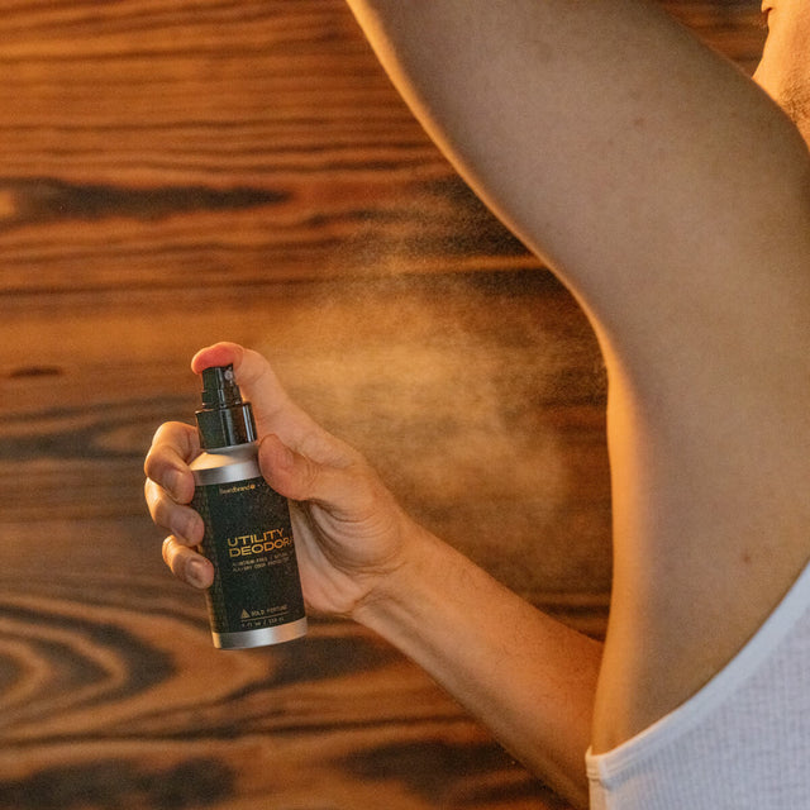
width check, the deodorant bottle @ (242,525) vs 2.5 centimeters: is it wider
Yes
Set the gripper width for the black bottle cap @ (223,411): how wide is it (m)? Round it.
0.03 meters
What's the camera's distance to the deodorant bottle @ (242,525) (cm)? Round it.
69 centimeters
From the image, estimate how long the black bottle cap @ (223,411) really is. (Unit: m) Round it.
0.04 meters
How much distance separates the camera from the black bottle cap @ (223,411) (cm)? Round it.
71 centimeters
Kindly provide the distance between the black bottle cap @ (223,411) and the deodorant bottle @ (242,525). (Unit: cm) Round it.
6 centimeters
